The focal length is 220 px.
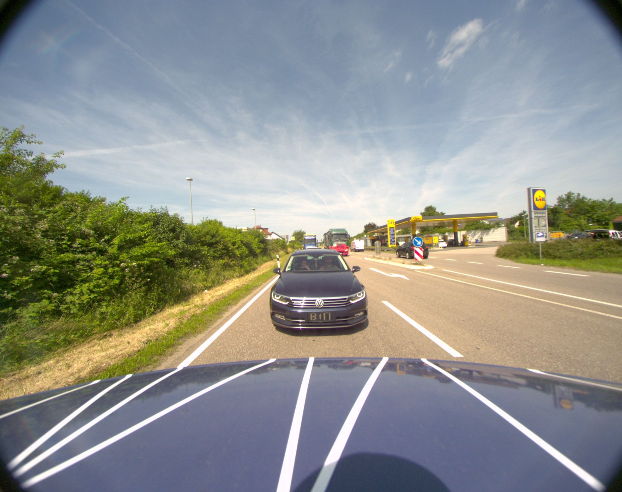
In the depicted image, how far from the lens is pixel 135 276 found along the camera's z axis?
22.2 ft

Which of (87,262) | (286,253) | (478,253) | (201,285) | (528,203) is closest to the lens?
(87,262)

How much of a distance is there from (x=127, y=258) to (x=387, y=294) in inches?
334

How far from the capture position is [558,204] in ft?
188

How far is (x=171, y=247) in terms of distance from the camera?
10.0 m

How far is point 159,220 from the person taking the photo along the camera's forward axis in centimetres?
1040

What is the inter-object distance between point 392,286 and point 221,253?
1096cm

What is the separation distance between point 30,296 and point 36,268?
74 cm

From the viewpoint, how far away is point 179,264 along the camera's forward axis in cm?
1029

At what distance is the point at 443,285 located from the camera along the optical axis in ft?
27.3

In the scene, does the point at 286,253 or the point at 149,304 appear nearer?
the point at 149,304

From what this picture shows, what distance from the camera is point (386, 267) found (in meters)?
14.7

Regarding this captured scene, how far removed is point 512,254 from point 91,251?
2483 cm

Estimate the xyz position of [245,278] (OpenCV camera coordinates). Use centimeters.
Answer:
(-409, 186, 1344)

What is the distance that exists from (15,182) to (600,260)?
25.4 meters

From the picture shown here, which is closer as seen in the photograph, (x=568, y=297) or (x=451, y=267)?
(x=568, y=297)

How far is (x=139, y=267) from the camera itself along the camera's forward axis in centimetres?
683

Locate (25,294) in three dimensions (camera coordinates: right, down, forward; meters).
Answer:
(-6.38, 1.01, 4.85)

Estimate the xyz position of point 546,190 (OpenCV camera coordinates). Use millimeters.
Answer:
(21495, -5281, 20045)

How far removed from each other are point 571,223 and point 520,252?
61499mm

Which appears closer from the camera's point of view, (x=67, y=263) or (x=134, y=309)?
(x=67, y=263)

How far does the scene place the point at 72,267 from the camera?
6.09 metres

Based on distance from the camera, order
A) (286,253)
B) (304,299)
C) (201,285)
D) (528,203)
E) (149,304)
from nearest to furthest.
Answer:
(304,299), (149,304), (201,285), (528,203), (286,253)
